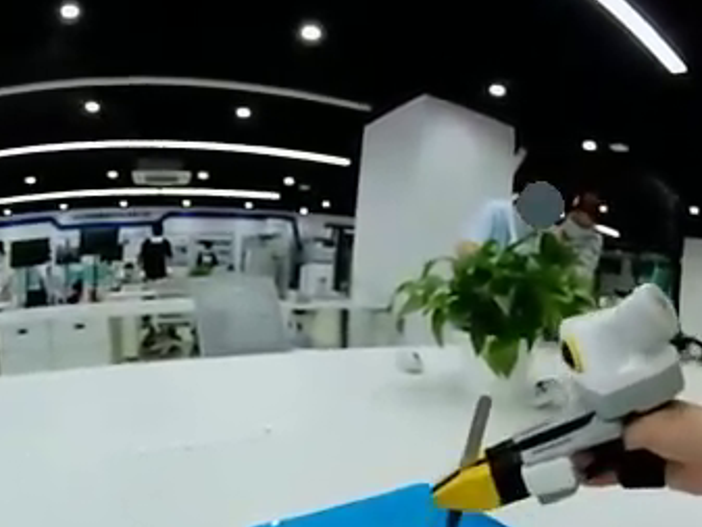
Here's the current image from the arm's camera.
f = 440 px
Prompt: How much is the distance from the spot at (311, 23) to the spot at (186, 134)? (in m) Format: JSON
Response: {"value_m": 2.37}

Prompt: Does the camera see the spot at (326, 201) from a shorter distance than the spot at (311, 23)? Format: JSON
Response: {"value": false}

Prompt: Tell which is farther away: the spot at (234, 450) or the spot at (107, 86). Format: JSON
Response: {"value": "spot at (107, 86)"}

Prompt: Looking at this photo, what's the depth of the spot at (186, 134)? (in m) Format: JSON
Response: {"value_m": 4.54}

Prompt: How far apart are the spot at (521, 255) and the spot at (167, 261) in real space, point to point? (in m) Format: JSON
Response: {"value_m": 5.09}

